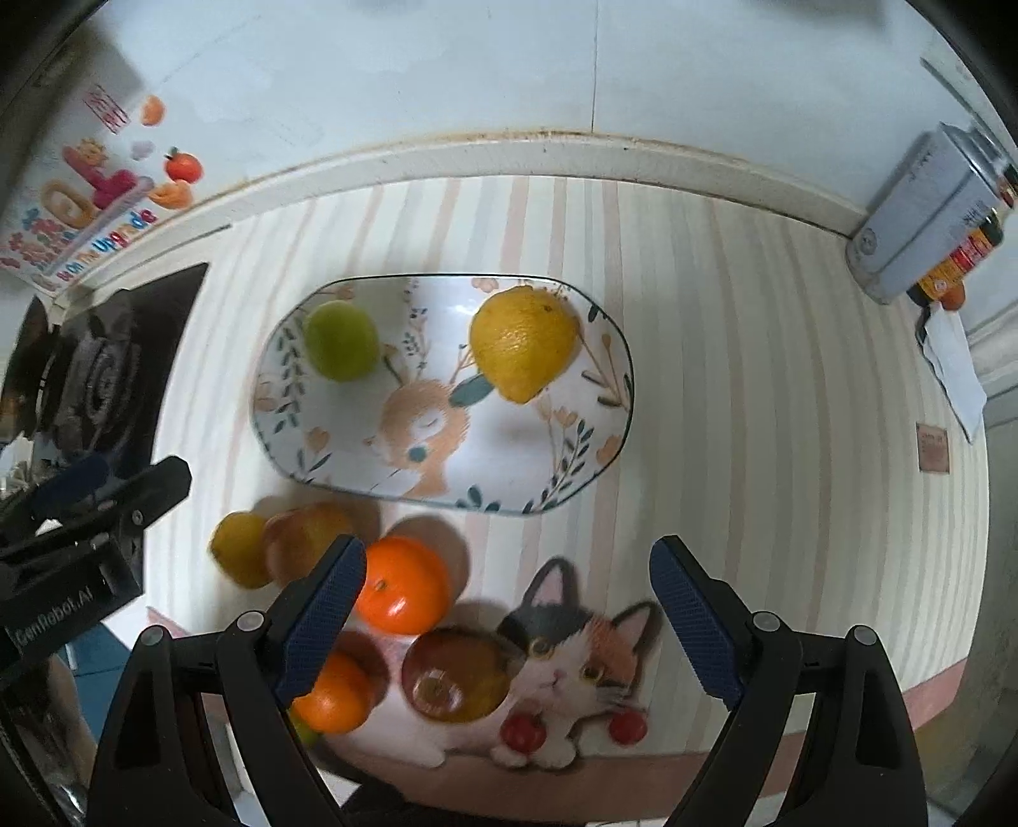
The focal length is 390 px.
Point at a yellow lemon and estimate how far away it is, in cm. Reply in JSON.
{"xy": [522, 343], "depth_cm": 20.9}
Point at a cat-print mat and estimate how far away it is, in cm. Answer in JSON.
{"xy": [573, 661], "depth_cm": 22.5}
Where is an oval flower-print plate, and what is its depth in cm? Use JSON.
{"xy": [355, 458], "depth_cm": 25.9}
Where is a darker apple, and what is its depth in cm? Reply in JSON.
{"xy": [459, 674], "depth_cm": 18.2}
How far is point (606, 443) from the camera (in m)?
0.231
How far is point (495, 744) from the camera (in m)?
0.215
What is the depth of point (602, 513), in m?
0.245
